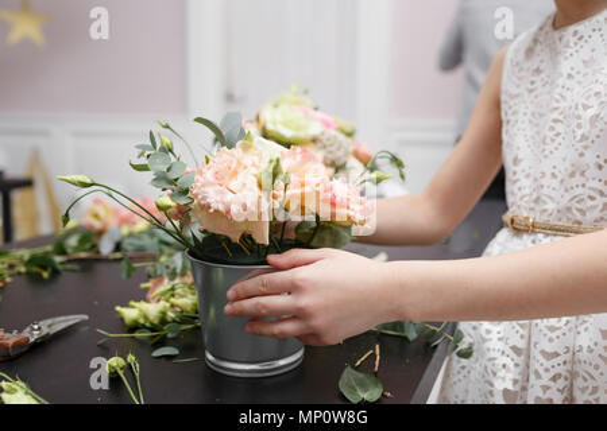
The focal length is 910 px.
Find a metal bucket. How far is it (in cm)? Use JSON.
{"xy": [232, 330], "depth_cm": 83.0}
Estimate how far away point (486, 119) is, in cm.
117.1
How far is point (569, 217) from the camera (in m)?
1.023
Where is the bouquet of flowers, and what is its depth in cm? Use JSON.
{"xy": [256, 186], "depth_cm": 76.8}
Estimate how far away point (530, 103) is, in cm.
108.5
